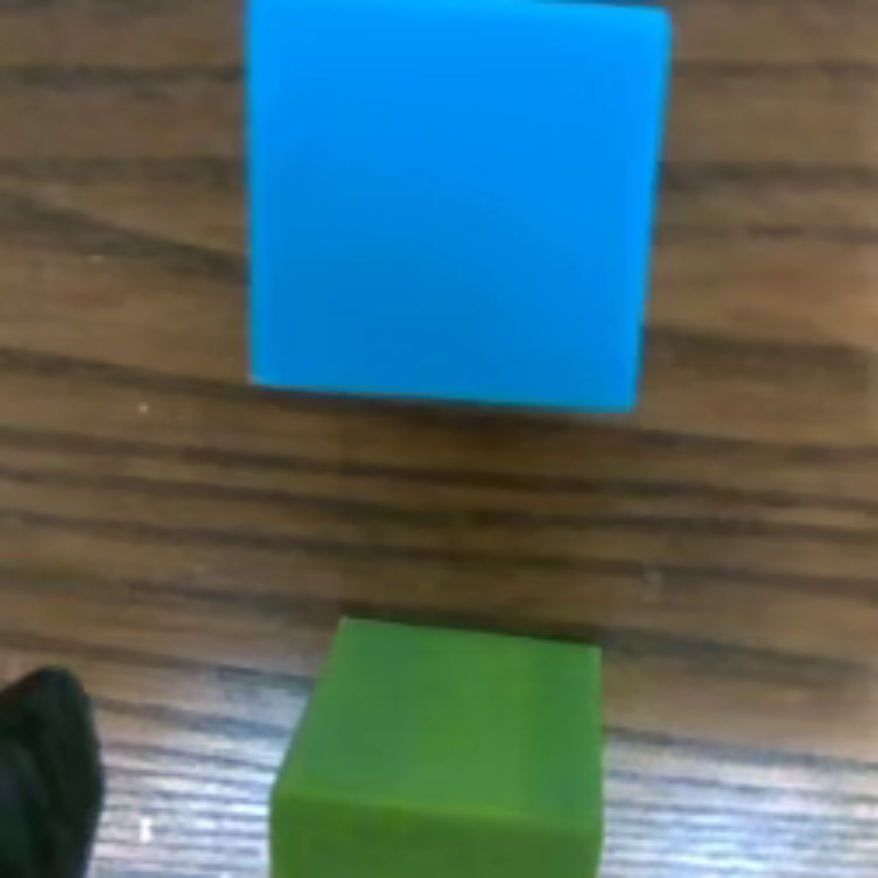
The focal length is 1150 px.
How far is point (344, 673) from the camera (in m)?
0.103
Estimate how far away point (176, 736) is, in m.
0.117
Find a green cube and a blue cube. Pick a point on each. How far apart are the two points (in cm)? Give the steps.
Green cube: pixel (435, 823), depth ≈ 8.8 cm
Blue cube: pixel (456, 110), depth ≈ 7.5 cm
Difference across the image ≈ 5.2 cm
Depth difference = 8.8 - 7.5 = 1.3 cm
Distance = √(difference across the image² + depth difference²) = √(5.2² + 1.3²) = 5.4 cm
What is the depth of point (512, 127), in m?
0.075
